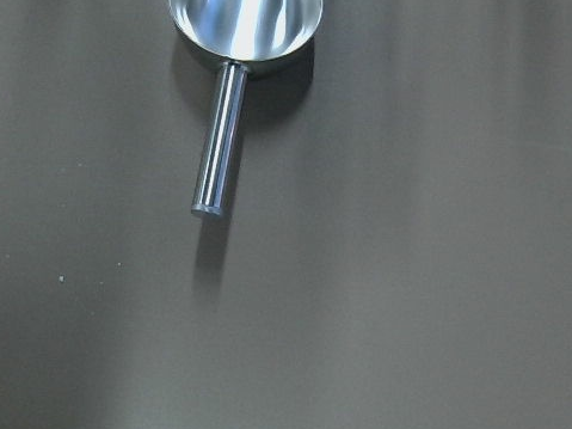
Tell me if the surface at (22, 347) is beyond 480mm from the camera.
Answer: Nope.
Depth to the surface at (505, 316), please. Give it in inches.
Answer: 14.7
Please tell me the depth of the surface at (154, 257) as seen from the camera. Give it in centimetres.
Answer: 35.3
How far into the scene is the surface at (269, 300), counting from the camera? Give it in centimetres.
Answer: 35.8
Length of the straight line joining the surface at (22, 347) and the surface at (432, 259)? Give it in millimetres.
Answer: 272
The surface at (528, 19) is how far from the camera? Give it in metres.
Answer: 0.411
